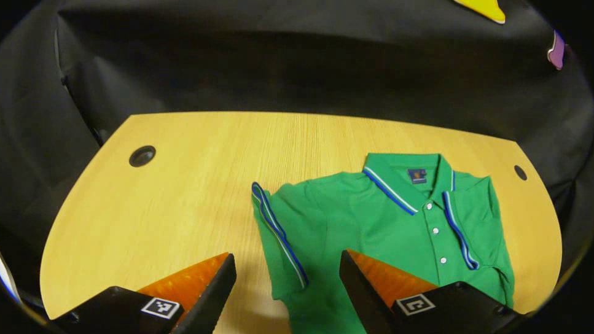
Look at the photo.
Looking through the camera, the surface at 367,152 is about 11.3in away.
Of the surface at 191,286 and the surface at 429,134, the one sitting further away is the surface at 429,134.
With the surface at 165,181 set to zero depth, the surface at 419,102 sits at 4.1in.
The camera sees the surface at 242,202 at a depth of 8.7in.
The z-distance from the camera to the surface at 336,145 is 11.6in.
